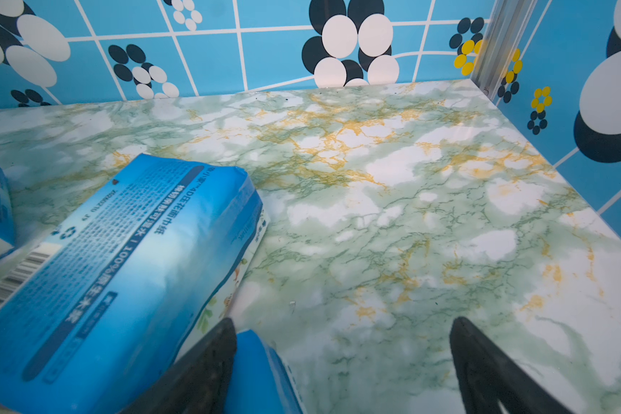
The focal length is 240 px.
the blue-and-white tissue pack at (119, 292) left/right from fingers = 10.0 cm to the left.
the blue-and-white tissue pack at (119, 292) depth (from camera) = 10.9 cm.
